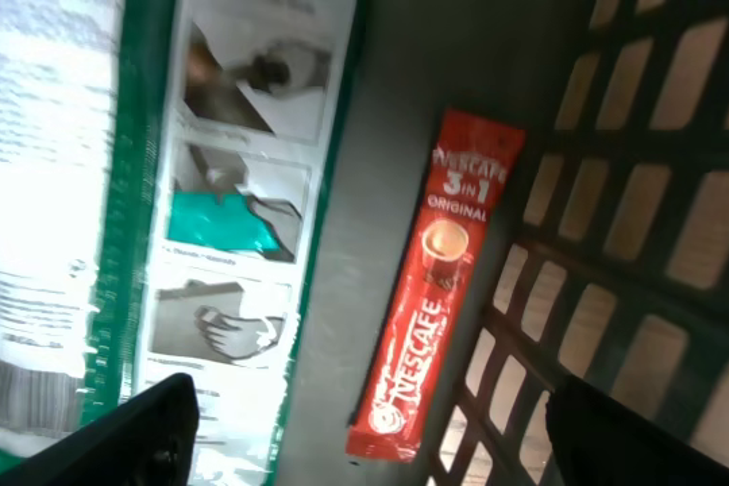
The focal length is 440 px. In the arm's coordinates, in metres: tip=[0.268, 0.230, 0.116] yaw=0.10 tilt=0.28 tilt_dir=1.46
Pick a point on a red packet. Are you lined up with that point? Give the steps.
Red packet: at (475, 154)
Going straight down, the gripper lands at: (353, 279)
Gap right in the picture ≈ 0.049 m
Gap up in the picture ≈ 0.054 m
Picture right, in the arm's axes = (cos(yaw), sin(yaw)) = (cos(0.10), sin(0.10)) = (0.995, 0.100)
Picture up, in the arm's axes = (-sin(yaw), cos(yaw)) = (-0.100, 0.995)
Move = gap right · picture right + gap up · picture up = 0.049 · (0.995, 0.100) + 0.054 · (-0.100, 0.995) = (0.043, 0.059) m
Target = tip + move = (0.268, 0.230) + (0.043, 0.059) = (0.311, 0.289) m
Length of the move = √(0.043² + 0.059²) = 0.073 m
Lined up (within 0.02 m)? 0.073 ≥ 0.02, so no
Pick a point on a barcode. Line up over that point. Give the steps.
Barcode: at (34, 397)
Going straight down, the gripper lands at: (353, 279)
Gap right in the picture ≈ -0.135 m
Gap up in the picture ≈ -0.048 m
Picture right, in the arm's axes = (cos(yaw), sin(yaw)) = (cos(0.10), sin(0.10)) = (0.995, 0.100)
Picture up, in the arm's axes = (-sin(yaw), cos(yaw)) = (-0.100, 0.995)
Move = gap right · picture right + gap up · picture up = -0.135 · (0.995, 0.100) + (-0.048) · (-0.100, 0.995) = (-0.130, -0.061) m
Target = tip + move = (0.268, 0.230) + (-0.130, -0.061) = (0.138, 0.169) m
Length of the move = √((-0.130)² + (-0.061)²) = 0.144 m
Already lined up (within 0.02 m)? 0.144 ≥ 0.02, so no
